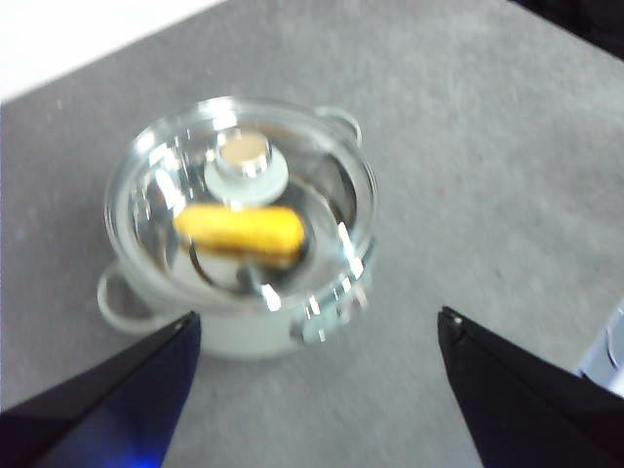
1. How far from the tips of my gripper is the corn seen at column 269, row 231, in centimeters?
roughly 32.5 cm
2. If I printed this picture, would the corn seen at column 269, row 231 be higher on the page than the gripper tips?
yes
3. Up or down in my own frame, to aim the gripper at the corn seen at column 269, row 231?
down
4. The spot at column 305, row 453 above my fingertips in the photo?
no
